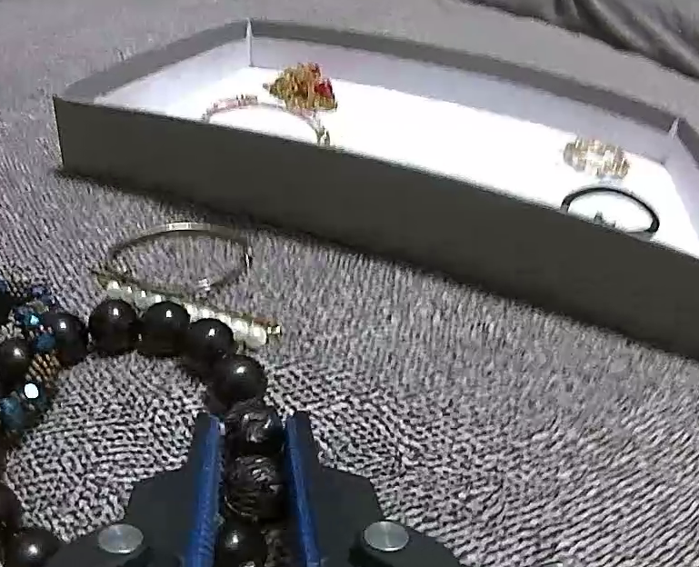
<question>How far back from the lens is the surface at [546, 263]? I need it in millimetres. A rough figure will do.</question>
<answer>About 175mm.</answer>
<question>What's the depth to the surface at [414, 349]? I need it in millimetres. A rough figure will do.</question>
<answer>That's 155mm.</answer>
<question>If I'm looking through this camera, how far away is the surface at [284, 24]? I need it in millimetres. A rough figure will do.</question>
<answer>Its depth is about 345mm.</answer>
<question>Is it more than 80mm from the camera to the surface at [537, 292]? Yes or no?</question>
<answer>yes</answer>
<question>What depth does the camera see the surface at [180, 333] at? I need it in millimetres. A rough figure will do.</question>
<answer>141mm or so.</answer>
